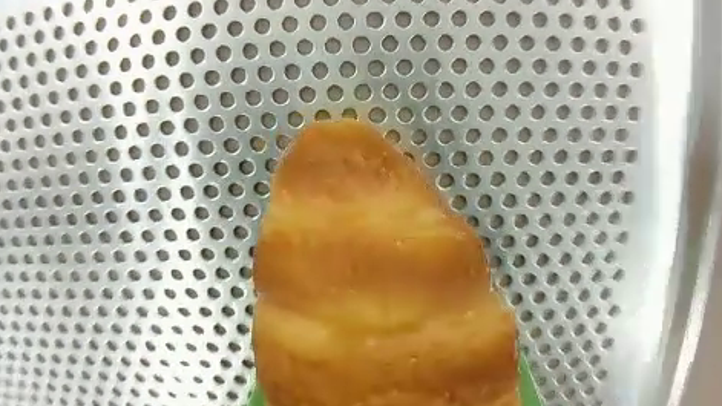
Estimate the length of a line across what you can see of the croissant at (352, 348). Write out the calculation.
Physical size ≈ 5.0 cm
Edges: (257, 353), (516, 342)
Size in pixels = √((516 − 257)² + (353 − 342)²) = 259 px
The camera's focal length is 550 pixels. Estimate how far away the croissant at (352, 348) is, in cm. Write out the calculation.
Depth = focal length × physical size / size in pixels = 550 × 5.0 / 259 = 10.6 cm
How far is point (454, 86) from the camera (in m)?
0.158
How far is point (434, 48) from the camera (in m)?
0.155
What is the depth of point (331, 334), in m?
0.097
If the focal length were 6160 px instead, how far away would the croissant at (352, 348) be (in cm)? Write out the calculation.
Depth = focal length × physical size / size in pixels = 6160 × 5.0 / 259 = 118.9 cm
